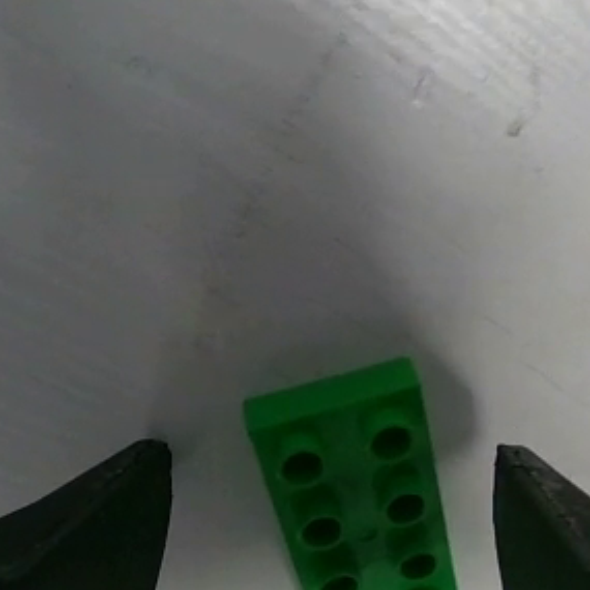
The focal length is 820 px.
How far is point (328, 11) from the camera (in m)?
0.115
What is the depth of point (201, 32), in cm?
11.4
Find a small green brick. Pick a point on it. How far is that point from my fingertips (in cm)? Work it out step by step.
Where the fingertips would meet: pixel (327, 462), depth ≈ 14.9 cm
Small green brick: pixel (342, 444), depth ≈ 14.4 cm
Ahead = object depth - fingertip depth = 14.4 - 14.9 = -0.5 cm
Right of the fingertips ≈ 0.3 cm
Down from the fingertips ≈ -0.4 cm
Total distance = √(ahead² + right² + down²) = √((-0.5)² + 0.3² + (-0.4)²) = 0.7 cm
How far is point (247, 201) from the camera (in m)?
0.128
